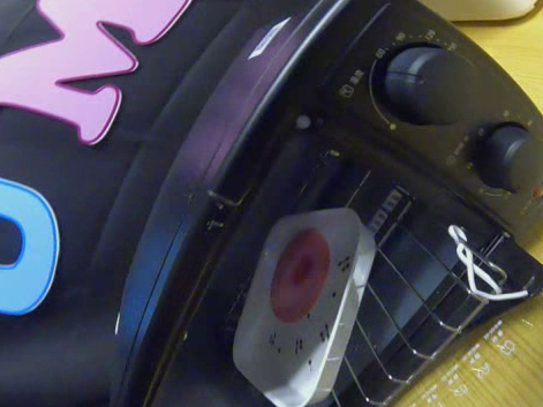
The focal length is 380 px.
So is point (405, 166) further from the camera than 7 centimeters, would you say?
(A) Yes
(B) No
(A) Yes
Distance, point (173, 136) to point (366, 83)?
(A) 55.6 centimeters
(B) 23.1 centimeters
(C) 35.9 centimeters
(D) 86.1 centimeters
(A) 55.6 centimeters
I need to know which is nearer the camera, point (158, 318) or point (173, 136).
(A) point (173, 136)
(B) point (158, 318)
(B) point (158, 318)
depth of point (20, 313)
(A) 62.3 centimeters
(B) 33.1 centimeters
(A) 62.3 centimeters
